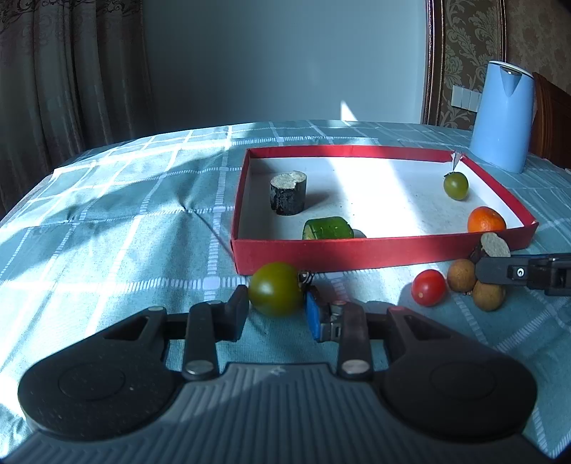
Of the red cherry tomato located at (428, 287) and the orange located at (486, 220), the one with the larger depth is the orange.
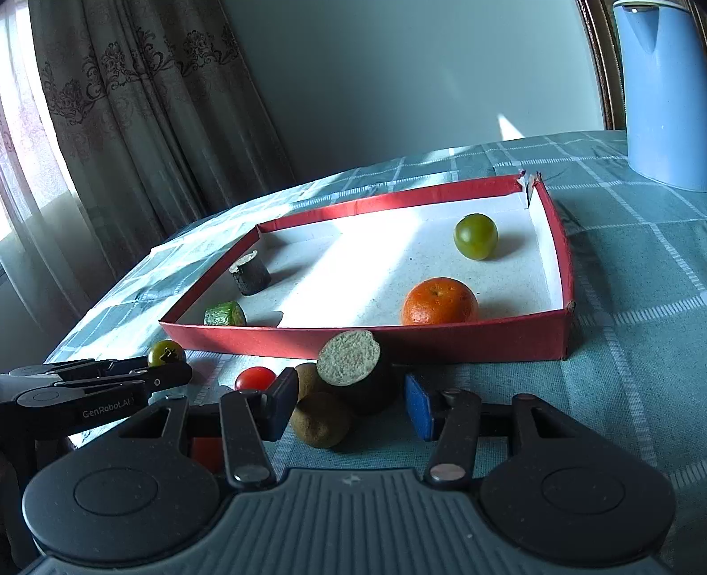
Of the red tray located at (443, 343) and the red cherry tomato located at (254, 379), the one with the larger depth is the red cherry tomato.
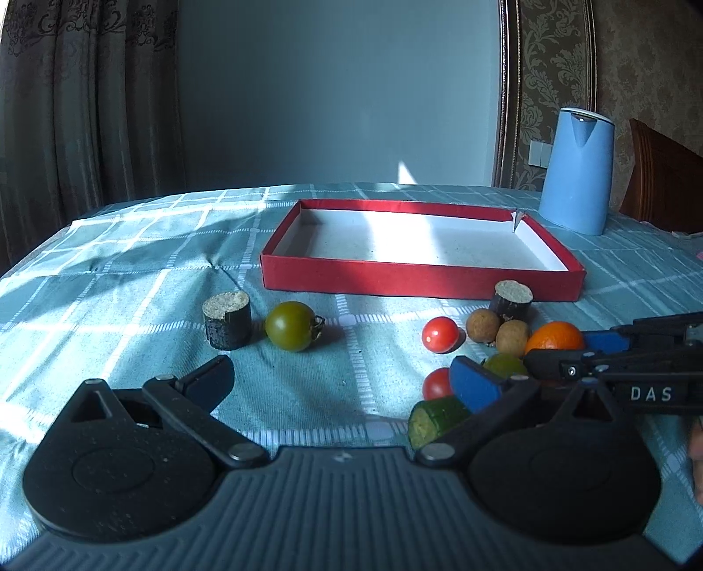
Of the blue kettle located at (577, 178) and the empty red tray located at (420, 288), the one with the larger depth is the blue kettle.
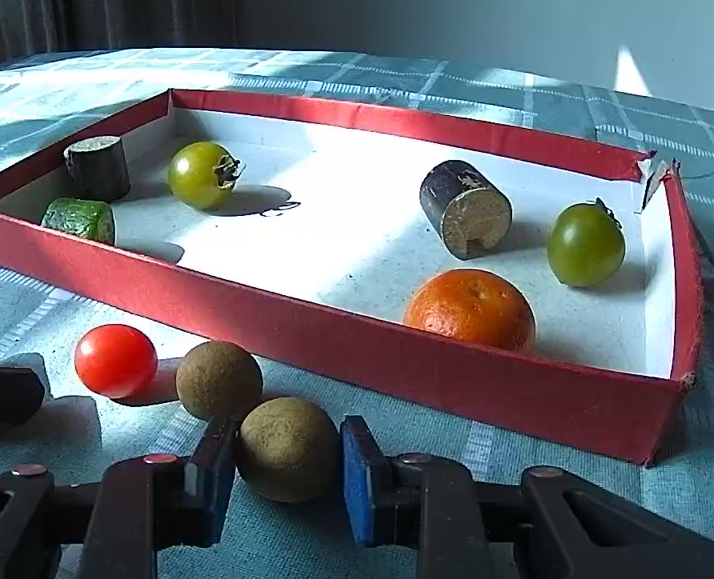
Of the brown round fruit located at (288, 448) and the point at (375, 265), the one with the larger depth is the point at (375, 265).
